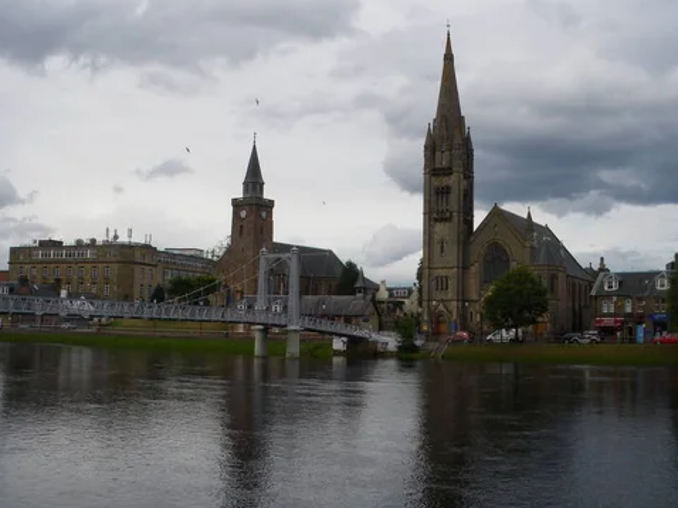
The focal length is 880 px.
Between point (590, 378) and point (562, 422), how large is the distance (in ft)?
90.3

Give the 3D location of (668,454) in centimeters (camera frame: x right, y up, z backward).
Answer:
(1248, -760, -3319)

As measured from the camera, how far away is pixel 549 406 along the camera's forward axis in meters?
48.2

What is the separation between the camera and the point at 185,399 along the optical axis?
166 feet

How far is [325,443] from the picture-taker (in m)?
35.7

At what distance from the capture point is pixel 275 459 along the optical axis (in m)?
32.0

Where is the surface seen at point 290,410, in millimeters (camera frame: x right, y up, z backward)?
(-2536, -8154, -46223)

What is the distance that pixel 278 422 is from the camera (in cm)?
4169

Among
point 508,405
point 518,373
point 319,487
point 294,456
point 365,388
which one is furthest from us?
point 518,373

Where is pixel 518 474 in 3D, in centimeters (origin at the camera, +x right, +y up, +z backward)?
(598, -735, -2942)

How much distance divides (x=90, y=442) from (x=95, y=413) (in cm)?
892

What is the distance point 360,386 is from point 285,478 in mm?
32818

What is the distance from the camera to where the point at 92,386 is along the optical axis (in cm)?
5757

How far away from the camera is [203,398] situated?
51.9 metres

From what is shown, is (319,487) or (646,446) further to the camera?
(646,446)

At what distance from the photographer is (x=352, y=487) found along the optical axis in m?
27.6

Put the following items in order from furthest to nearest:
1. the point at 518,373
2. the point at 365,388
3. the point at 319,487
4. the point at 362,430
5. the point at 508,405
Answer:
the point at 518,373, the point at 365,388, the point at 508,405, the point at 362,430, the point at 319,487

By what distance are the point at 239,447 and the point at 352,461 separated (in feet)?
16.7

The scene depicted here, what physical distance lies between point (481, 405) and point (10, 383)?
30956mm

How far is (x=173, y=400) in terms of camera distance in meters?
49.8

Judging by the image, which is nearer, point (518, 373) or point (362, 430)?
point (362, 430)

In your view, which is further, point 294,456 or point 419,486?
point 294,456

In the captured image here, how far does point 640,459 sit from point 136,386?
116ft
